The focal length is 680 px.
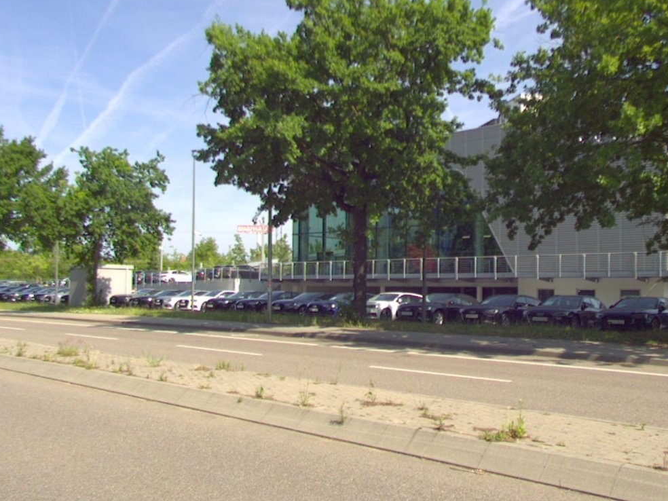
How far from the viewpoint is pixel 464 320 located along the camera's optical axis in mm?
24493

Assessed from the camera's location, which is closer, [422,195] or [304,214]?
[422,195]

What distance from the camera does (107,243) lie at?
39.5 metres

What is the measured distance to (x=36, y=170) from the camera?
55274mm

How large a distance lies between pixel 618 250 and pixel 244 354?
1080 inches

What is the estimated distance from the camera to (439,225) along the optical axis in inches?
872

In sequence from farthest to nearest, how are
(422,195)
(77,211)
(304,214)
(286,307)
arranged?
(77,211)
(286,307)
(304,214)
(422,195)

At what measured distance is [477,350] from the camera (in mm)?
16622

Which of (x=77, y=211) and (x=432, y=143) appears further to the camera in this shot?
(x=77, y=211)

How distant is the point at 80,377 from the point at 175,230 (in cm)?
2952

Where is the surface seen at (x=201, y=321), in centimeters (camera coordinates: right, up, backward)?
(-561, -295, -2933)

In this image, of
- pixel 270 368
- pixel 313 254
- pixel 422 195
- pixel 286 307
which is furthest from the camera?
pixel 313 254

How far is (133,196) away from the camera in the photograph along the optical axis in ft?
119

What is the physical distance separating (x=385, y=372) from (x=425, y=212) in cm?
1106

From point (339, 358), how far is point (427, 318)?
11.6 metres

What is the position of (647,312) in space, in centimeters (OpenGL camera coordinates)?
(967, -185, -2030)

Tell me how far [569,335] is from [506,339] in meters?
1.77

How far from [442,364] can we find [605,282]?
2680 cm

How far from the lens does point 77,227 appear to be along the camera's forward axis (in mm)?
35964

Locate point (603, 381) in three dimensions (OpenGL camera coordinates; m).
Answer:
(4.30, -2.04, -10.57)

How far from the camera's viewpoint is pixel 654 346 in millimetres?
15984

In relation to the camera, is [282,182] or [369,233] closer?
[369,233]

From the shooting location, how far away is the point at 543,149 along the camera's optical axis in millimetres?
15775
